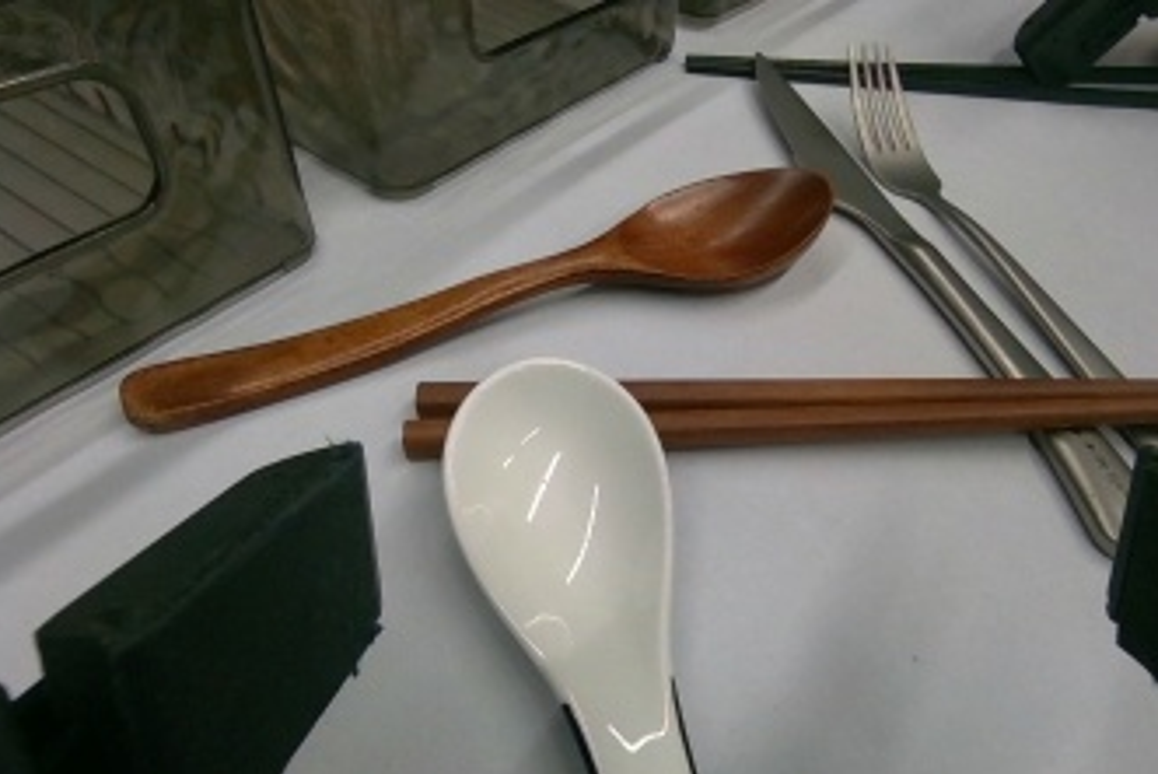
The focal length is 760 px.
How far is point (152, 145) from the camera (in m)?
0.15
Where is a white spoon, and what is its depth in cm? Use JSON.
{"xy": [554, 457], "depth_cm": 15.1}
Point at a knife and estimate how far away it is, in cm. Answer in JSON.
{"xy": [1089, 467], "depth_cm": 17.9}
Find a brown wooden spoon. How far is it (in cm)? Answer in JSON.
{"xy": [722, 232], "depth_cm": 21.1}
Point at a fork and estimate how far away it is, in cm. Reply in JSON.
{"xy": [904, 169], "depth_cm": 26.4}
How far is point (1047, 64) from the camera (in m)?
0.32
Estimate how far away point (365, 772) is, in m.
0.12
